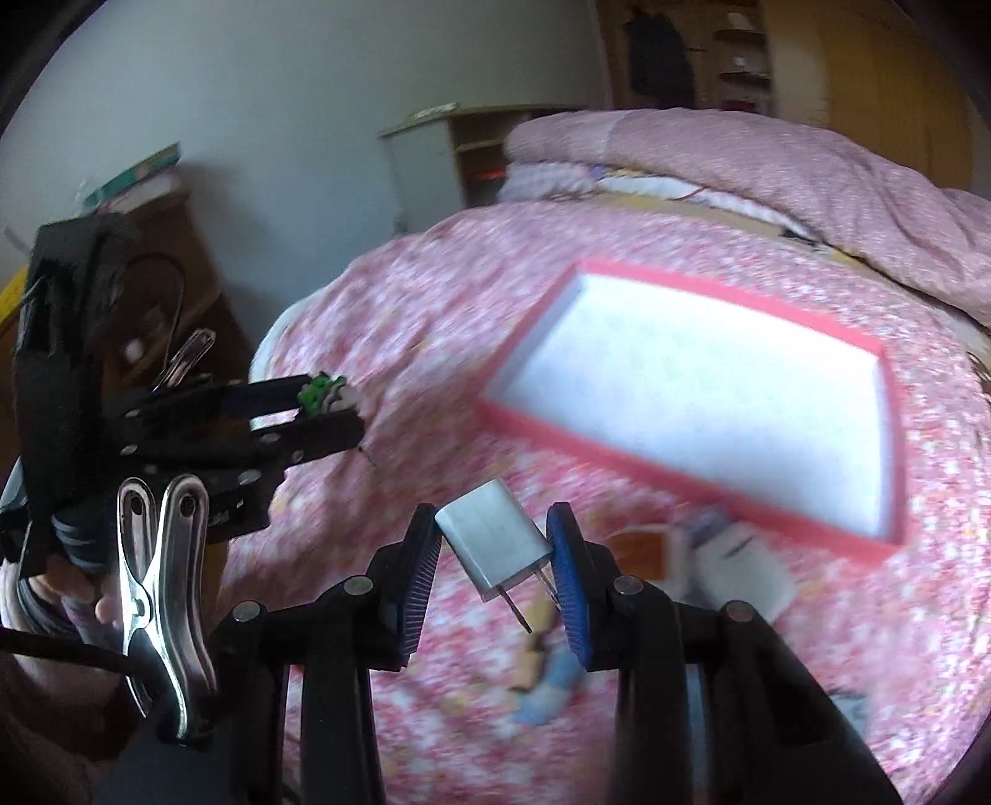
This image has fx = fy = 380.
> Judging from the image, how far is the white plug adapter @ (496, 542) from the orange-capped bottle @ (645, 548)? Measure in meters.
0.078 metres
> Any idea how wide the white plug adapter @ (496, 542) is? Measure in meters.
0.024 metres
